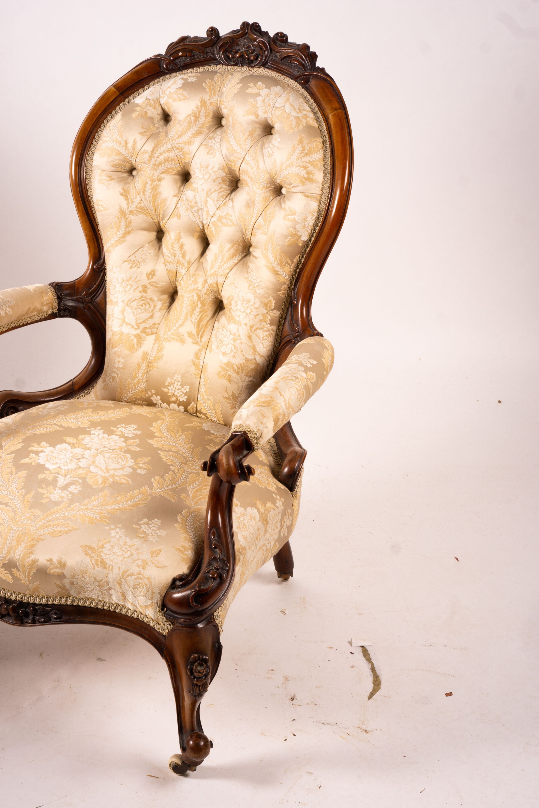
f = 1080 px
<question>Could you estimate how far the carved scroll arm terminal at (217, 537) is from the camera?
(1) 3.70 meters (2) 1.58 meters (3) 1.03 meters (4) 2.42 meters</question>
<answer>2</answer>
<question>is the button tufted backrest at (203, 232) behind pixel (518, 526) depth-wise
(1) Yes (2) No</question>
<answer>2</answer>
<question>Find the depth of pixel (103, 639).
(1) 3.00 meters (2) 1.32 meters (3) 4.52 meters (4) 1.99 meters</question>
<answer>4</answer>
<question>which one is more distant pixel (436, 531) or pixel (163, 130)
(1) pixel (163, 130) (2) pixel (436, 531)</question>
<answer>2</answer>
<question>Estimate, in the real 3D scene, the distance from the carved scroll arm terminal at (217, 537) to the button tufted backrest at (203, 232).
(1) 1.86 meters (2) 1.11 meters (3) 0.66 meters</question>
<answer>3</answer>
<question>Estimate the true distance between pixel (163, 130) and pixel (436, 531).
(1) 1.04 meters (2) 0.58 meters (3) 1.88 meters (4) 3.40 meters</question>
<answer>1</answer>
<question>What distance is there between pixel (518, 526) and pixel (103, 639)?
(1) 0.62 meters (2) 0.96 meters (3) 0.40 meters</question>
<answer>2</answer>
